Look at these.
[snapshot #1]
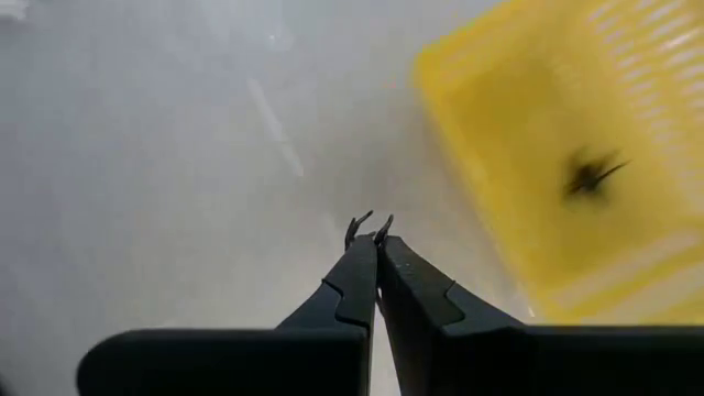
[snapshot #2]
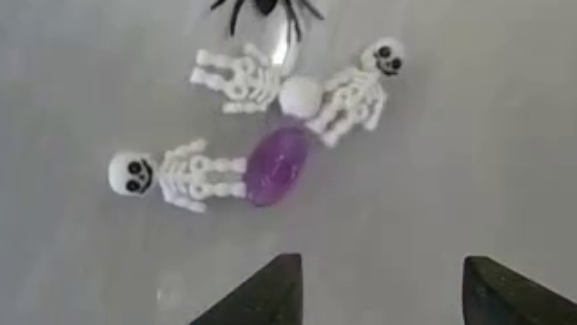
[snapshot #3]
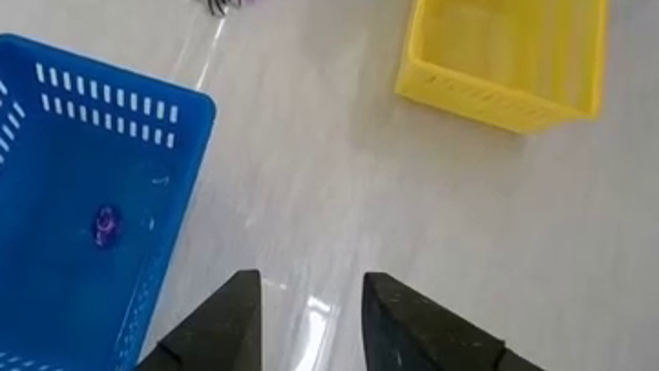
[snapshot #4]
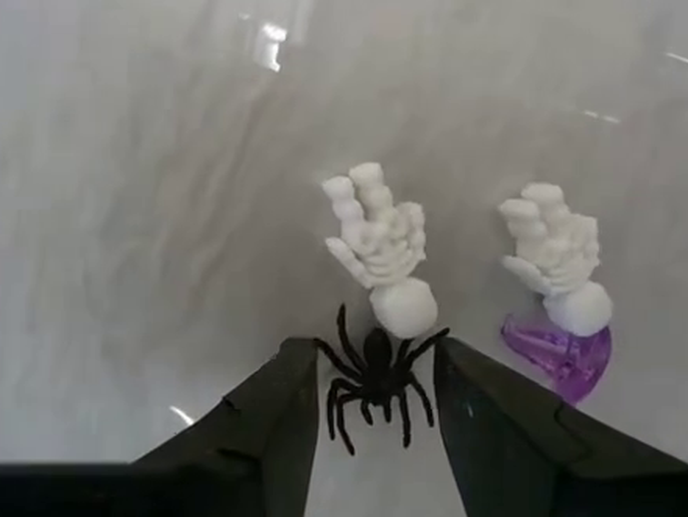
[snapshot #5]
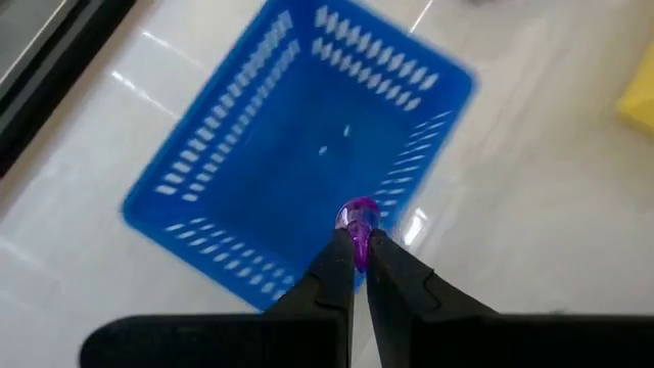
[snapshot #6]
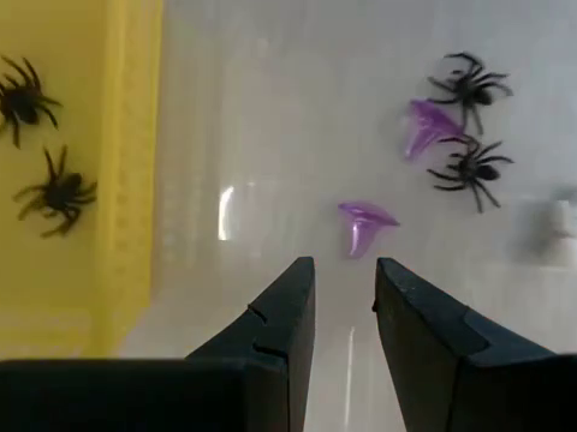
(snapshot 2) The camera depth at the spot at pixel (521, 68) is 18.3 centimeters.
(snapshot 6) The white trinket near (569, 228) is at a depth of 14.4 centimeters.
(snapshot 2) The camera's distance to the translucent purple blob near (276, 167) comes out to 16.8 centimeters.
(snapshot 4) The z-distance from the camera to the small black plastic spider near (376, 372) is 9.2 centimeters.
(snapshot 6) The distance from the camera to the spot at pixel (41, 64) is 16.0 centimeters.
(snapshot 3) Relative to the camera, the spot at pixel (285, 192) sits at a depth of 34.2 centimeters.
